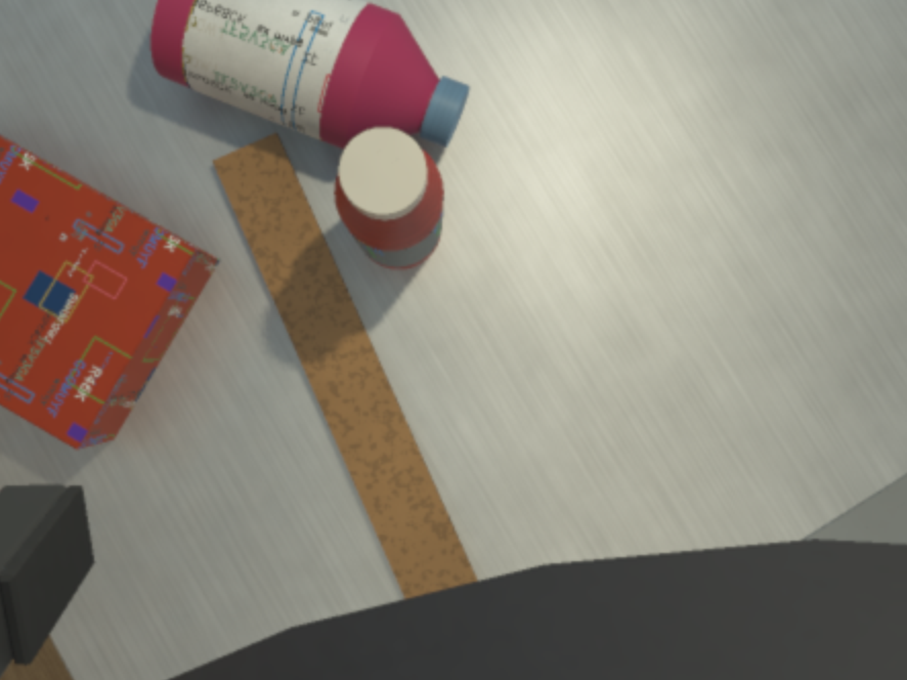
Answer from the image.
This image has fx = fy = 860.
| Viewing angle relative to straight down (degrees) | 2 |
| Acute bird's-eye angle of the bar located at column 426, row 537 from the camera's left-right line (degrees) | 65 |
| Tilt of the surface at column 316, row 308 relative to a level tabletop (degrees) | 0 |
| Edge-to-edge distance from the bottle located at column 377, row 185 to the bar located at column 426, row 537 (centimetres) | 1.4 |
